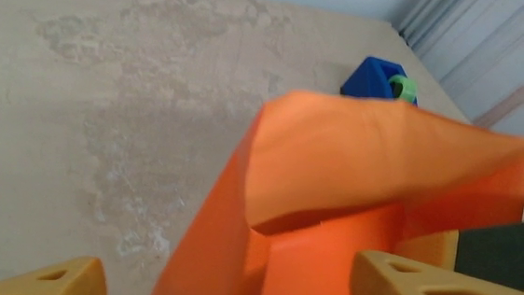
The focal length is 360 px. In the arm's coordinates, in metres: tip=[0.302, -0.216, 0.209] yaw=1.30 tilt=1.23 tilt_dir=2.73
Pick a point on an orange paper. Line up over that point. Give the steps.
Orange paper: at (332, 176)
Where the gripper would land: (225, 269)
Error right in the picture ≈ 0.056 m
Error up in the picture ≈ 0.056 m
Picture right, in the arm's axes = (cos(yaw), sin(yaw)) = (cos(1.30), sin(1.30)) = (0.267, 0.964)
Picture up, in the arm's axes = (-sin(yaw), cos(yaw)) = (-0.964, 0.267)
Move = error right × picture right + error up × picture up = 0.056 × (0.267, 0.964) + 0.056 × (-0.964, 0.267) = (-0.039, 0.069) m
Goal = tip + move = (0.302, -0.216) + (-0.039, 0.069) = (0.263, -0.147) m
Length of the move = √((-0.039)² + 0.069²) = 0.079 m
Lined up before the move (within 0.02 m)? 0.079 ≥ 0.02, so no
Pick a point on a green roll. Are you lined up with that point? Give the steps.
Green roll: at (403, 87)
Where the gripper would land: (225, 269)
Error right in the picture ≈ 0.276 m
Error up in the picture ≈ 0.310 m
Picture right, in the arm's axes = (cos(yaw), sin(yaw)) = (cos(1.30), sin(1.30)) = (0.267, 0.964)
Picture up, in the arm's axes = (-sin(yaw), cos(yaw)) = (-0.964, 0.267)
Move = error right × picture right + error up × picture up = 0.276 × (0.267, 0.964) + 0.310 × (-0.964, 0.267) = (-0.225, 0.349) m
Goal = tip + move = (0.302, -0.216) + (-0.225, 0.349) = (0.077, 0.133) m
Length of the move = √((-0.225)² + 0.349²) = 0.415 m
Lined up (within 0.02 m)? 0.415 ≥ 0.02, so no
